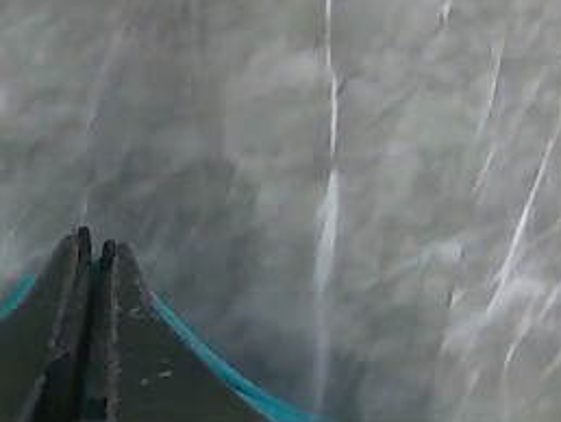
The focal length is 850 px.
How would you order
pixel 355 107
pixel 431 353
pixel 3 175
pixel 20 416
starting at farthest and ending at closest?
1. pixel 431 353
2. pixel 355 107
3. pixel 3 175
4. pixel 20 416

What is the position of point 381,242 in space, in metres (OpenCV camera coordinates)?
(0.027, 0.008, 0.241)

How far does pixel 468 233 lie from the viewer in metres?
0.252

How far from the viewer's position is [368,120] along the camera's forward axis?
0.230 m

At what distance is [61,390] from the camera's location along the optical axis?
83 mm

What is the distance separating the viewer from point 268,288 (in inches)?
9.06

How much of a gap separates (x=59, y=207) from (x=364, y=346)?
9.7cm

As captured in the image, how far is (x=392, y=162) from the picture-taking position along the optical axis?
0.773ft

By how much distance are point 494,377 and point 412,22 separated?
0.363ft

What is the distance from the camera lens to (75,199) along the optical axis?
0.661 feet

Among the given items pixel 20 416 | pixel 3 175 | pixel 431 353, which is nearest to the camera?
pixel 20 416

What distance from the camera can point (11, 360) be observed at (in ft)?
0.290

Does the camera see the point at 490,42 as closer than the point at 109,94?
No

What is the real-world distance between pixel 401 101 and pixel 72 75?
0.088 meters

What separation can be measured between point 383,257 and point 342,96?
0.156 feet

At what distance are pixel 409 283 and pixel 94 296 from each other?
0.146m

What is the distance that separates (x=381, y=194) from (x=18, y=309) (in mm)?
146

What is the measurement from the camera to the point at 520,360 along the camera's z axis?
27.2 cm

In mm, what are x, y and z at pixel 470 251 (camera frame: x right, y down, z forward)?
(53, 11, 254)

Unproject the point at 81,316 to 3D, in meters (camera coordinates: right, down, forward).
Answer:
(-0.025, 0.013, 0.106)

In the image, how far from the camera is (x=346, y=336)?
0.801 ft

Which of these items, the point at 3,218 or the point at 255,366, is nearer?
the point at 3,218

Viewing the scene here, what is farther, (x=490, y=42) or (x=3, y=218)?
(x=490, y=42)
